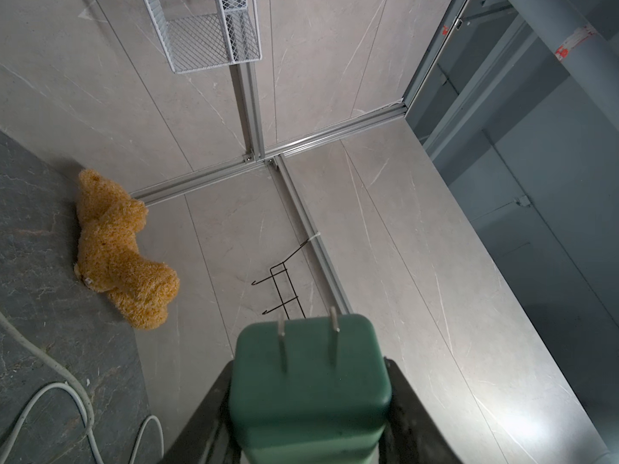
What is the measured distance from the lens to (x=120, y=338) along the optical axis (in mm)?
599

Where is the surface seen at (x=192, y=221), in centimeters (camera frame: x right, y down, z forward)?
(-32.6, -3.1, 80.7)

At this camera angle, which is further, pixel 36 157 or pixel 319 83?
pixel 319 83

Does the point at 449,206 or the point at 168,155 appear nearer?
the point at 168,155

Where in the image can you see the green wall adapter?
(309, 387)

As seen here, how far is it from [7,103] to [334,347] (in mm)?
647

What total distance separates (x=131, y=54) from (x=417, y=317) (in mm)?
808

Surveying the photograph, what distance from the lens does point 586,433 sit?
699 millimetres

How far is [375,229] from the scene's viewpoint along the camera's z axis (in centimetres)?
82.7

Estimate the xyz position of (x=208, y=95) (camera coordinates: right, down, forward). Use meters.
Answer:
(-0.216, -0.274, 0.608)

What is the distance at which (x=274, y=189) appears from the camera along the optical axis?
2.781 feet

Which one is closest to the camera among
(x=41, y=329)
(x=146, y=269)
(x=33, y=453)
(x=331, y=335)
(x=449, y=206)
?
(x=331, y=335)

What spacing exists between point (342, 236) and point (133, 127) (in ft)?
1.81

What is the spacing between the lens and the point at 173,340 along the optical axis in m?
0.71

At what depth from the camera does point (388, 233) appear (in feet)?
2.71

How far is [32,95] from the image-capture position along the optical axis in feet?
1.50

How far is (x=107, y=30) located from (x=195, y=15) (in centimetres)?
13.2

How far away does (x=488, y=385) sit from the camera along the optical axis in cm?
72.2
